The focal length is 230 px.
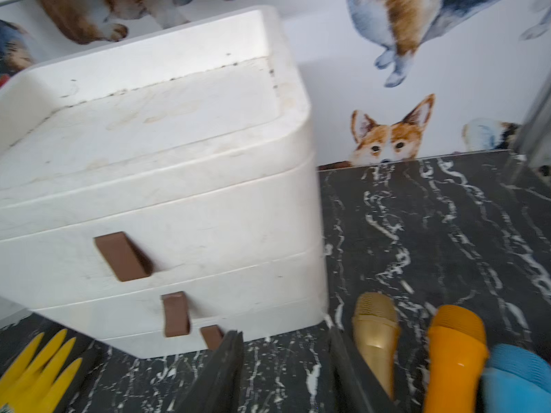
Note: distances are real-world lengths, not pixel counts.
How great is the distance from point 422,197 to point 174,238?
1.320ft

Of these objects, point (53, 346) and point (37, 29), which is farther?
point (37, 29)

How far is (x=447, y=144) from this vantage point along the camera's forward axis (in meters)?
0.45

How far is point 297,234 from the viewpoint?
171 millimetres

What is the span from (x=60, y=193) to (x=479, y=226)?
1.554 feet

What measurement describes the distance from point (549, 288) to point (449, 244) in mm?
108

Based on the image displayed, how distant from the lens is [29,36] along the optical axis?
40.5 cm

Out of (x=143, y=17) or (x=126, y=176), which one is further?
(x=143, y=17)

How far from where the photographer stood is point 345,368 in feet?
0.22

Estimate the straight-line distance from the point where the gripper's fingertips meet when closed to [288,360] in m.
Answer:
0.22

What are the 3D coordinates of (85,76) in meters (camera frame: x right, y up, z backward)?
(-0.219, 0.141, -0.281)

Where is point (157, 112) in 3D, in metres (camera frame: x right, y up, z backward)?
(-0.112, 0.083, -0.227)

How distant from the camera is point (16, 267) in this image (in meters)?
0.17

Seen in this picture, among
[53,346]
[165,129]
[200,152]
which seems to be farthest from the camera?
[53,346]

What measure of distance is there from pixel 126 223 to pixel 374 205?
1.209ft

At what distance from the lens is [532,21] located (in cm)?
31.9

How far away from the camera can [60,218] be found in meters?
0.14

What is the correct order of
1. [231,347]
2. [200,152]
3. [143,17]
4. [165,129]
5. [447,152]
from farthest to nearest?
[447,152] → [143,17] → [165,129] → [200,152] → [231,347]

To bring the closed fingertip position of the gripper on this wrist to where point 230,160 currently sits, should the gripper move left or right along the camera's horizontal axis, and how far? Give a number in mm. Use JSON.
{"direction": "left", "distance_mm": 33}

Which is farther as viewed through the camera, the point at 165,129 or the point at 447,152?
the point at 447,152

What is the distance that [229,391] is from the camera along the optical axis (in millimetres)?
71

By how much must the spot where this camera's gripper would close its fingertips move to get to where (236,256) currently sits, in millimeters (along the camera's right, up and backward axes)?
(-40, 16, -87)

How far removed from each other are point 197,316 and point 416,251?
302 millimetres

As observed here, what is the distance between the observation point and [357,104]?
41.6 centimetres

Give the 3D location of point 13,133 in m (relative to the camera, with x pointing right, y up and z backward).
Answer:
(-0.261, 0.069, -0.245)

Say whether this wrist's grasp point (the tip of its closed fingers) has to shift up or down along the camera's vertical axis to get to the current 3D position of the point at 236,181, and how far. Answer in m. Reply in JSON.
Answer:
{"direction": "up", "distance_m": 0.065}

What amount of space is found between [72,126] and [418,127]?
20.57 inches
